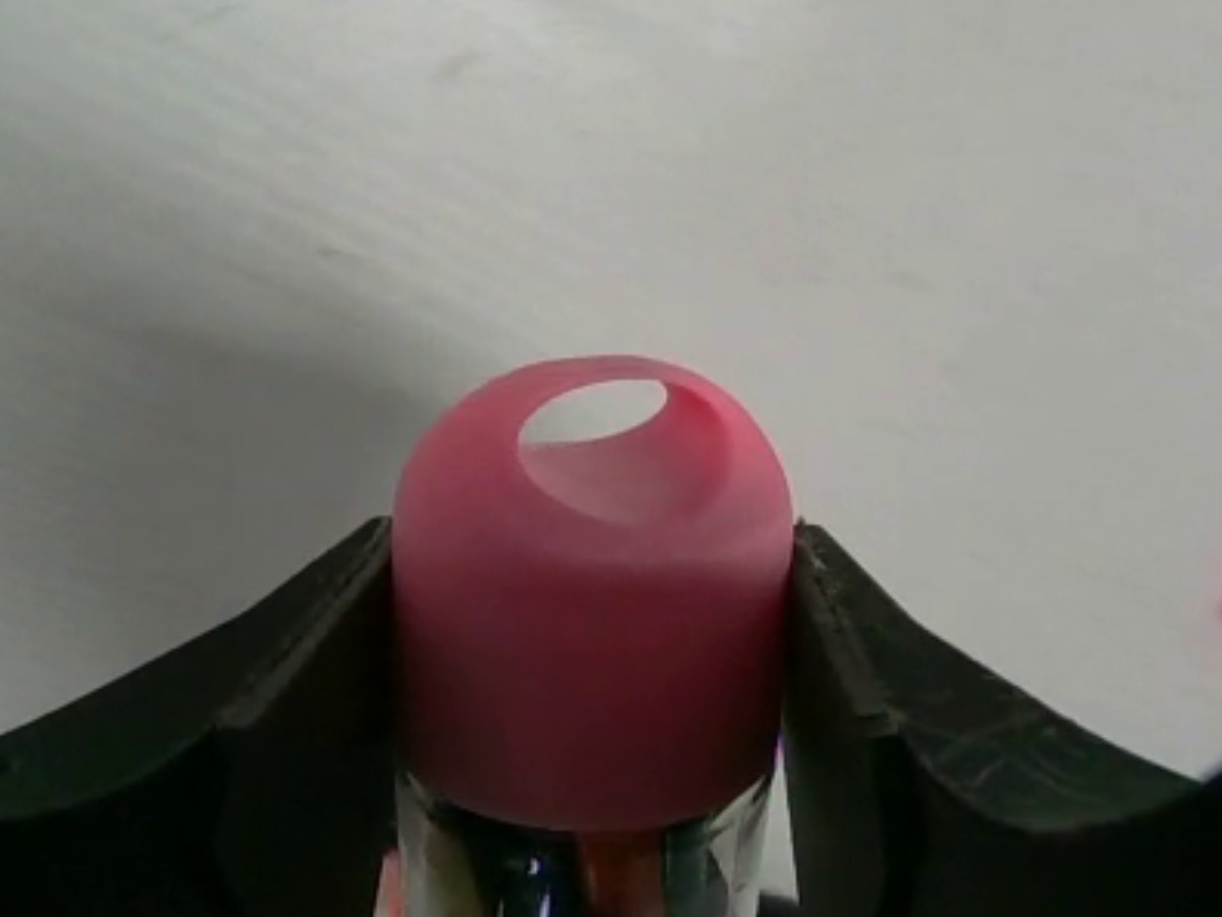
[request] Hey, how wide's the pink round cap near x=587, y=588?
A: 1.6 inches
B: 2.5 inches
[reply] A
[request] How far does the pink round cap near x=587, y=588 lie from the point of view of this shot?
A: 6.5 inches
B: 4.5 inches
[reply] B
